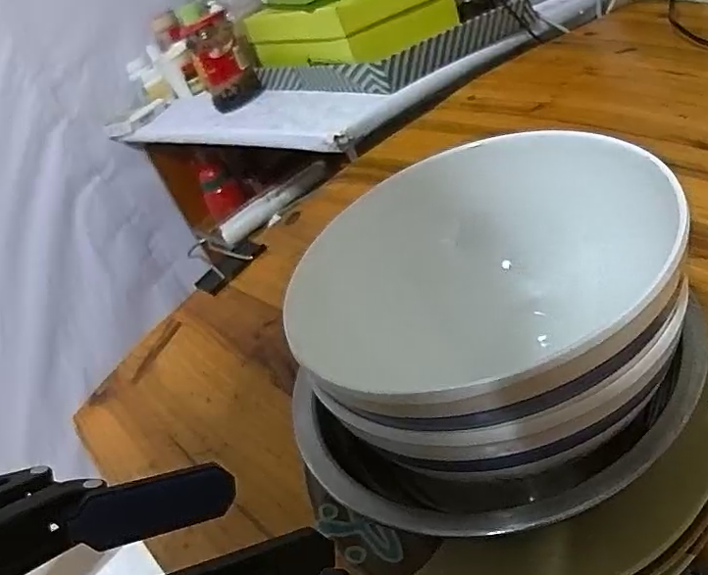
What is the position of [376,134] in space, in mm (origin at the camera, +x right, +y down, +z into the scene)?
(16, -154, 595)

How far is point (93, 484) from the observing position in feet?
0.568

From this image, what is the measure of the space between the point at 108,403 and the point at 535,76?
430 millimetres

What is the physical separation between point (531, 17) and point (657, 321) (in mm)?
640

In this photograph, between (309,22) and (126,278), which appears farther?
(126,278)

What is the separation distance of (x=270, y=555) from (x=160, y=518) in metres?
0.060

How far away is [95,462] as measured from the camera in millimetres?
333

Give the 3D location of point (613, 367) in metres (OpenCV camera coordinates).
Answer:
(0.055, 0.016, 0.120)

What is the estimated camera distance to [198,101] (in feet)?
3.093

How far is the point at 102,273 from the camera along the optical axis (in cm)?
115.2

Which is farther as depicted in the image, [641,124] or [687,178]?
[641,124]

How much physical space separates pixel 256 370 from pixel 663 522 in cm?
23.1

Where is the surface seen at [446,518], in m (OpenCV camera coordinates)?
(0.022, 0.056, 0.139)

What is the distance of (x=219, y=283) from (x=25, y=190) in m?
0.823

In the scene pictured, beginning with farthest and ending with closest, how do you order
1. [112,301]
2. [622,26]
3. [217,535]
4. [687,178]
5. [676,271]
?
[112,301]
[622,26]
[687,178]
[217,535]
[676,271]

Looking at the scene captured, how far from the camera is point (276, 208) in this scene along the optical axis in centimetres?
106.9

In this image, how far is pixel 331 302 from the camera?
0.178 meters

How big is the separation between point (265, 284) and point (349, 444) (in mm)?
226

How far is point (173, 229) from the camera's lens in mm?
1231

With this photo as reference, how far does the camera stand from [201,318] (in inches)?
15.45

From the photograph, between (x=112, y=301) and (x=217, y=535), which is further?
(x=112, y=301)

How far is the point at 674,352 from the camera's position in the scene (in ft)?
0.479

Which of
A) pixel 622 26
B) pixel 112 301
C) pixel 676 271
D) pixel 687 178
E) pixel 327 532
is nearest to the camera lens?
pixel 676 271
